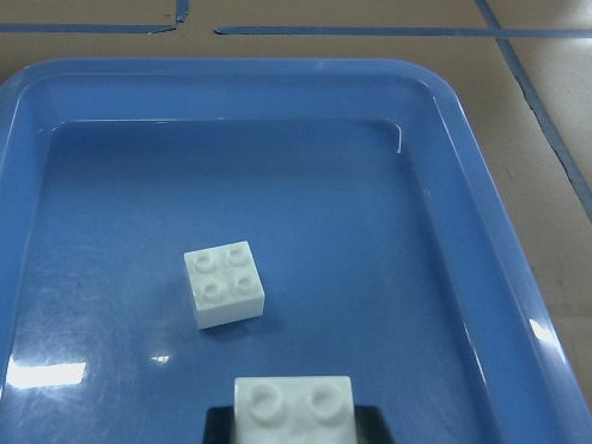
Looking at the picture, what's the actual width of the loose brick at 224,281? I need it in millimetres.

About 32 millimetres

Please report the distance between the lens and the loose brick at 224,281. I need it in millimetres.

About 257 millimetres

